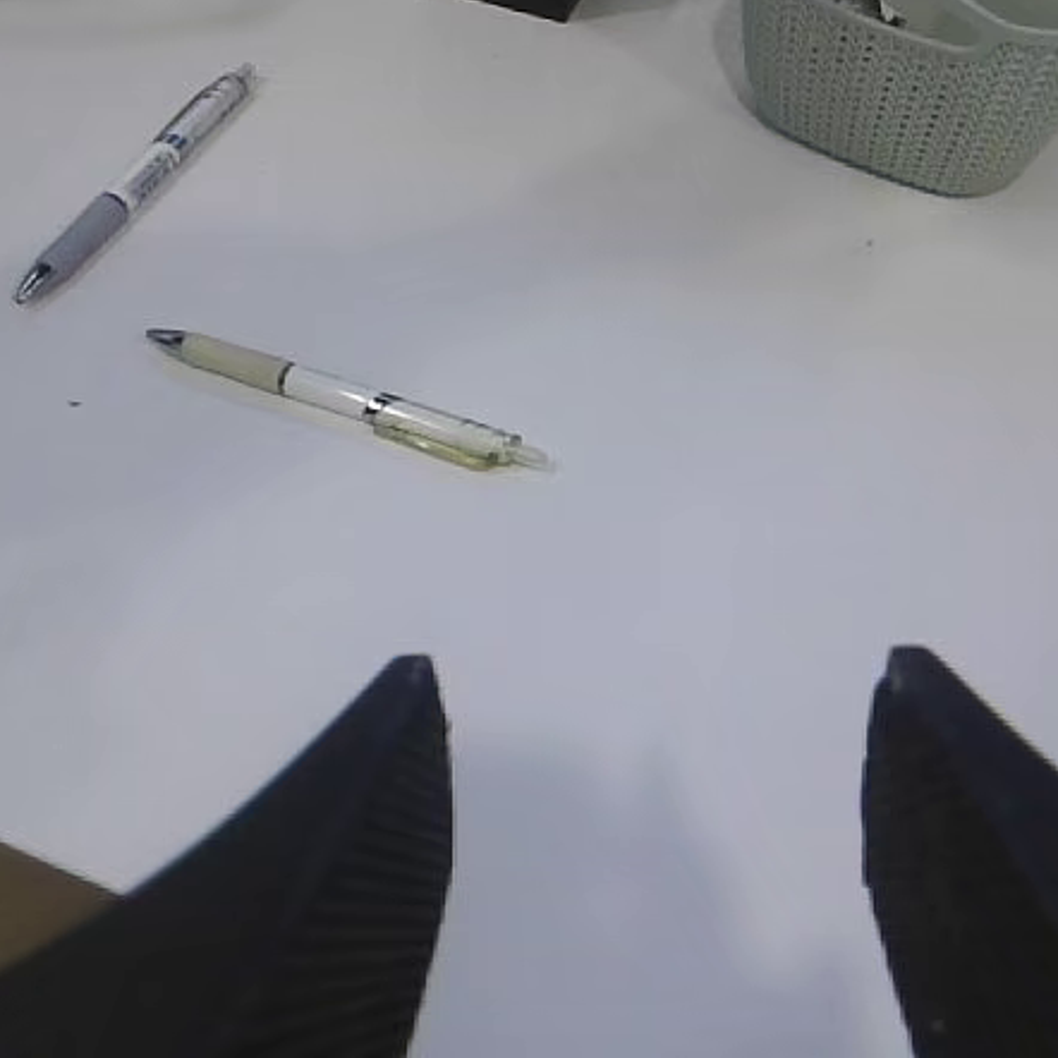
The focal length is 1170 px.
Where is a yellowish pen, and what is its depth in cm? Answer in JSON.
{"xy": [338, 396], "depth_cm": 40.5}
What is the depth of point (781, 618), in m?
0.374
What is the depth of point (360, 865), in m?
0.087
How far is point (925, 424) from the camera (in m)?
0.426
